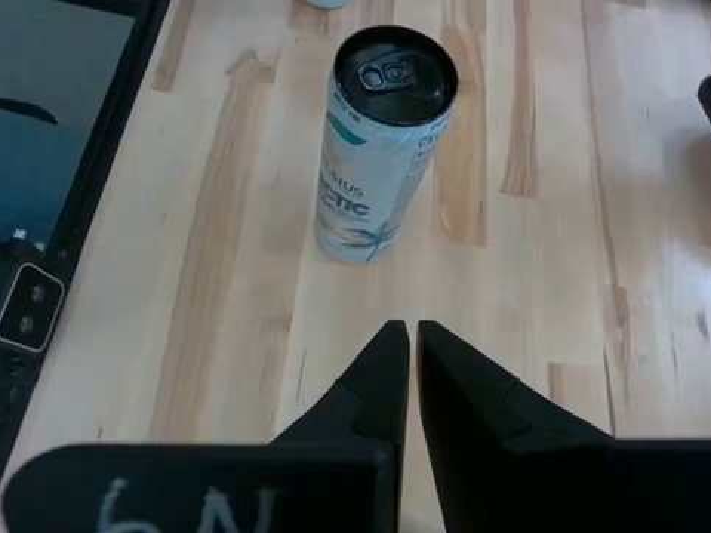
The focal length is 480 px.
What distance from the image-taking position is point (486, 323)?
333mm

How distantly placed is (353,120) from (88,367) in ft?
0.722

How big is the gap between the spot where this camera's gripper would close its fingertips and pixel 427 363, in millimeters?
20

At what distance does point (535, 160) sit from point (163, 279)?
0.296 metres

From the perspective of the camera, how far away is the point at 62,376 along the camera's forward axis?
0.290 meters

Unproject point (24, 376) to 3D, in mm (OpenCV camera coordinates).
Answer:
(-192, 64, 285)

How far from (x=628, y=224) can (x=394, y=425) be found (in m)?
0.384

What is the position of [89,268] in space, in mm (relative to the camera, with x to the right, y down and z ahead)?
(-170, 1, 314)

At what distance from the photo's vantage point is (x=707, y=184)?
40.1 centimetres

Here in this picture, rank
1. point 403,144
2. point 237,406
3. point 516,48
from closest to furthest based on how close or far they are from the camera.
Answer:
point 403,144, point 237,406, point 516,48

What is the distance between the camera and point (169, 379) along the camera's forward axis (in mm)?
296

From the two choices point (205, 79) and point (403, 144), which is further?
point (205, 79)

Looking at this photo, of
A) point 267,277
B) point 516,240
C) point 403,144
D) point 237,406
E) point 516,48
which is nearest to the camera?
point 403,144

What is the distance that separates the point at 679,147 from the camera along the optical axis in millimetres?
412

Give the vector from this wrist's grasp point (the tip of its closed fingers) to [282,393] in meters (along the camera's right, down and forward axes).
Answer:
(-0.060, 0.061, 0.193)

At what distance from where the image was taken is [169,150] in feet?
1.152

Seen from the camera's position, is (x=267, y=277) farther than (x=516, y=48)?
No

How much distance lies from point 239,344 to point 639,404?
10.79 inches

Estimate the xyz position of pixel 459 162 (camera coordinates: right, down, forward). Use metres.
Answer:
(0.083, -0.083, 0.378)

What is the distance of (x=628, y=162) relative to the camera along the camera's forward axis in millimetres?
399

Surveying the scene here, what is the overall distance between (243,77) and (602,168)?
0.302m

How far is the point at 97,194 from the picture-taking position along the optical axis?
33.2cm

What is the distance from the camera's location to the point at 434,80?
0.671 ft

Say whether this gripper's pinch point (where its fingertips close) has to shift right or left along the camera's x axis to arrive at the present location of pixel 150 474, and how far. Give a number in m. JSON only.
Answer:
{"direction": "left", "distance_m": 0.029}

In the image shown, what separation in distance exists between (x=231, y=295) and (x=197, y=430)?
0.277 ft

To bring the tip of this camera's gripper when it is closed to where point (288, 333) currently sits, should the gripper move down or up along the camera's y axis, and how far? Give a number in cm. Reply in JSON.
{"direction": "down", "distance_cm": 2.6}
